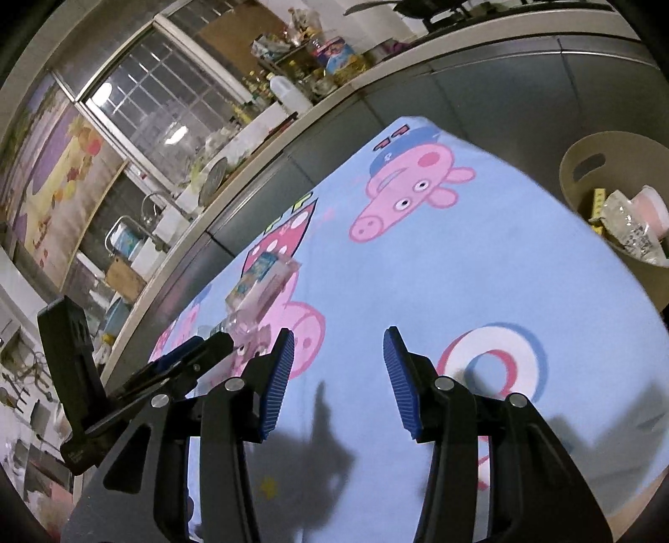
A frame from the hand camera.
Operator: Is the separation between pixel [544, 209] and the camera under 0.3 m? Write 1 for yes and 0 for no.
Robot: 1
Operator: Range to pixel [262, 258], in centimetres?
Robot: It's about 37.2 cm away.
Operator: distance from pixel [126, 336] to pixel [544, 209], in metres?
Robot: Estimated: 1.310 m.
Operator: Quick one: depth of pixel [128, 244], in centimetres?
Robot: Roughly 112.6 cm.
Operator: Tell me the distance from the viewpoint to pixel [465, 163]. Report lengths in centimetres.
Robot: About 24.6 cm from the camera.
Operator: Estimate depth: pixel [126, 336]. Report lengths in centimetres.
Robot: Approximately 81.6 cm.
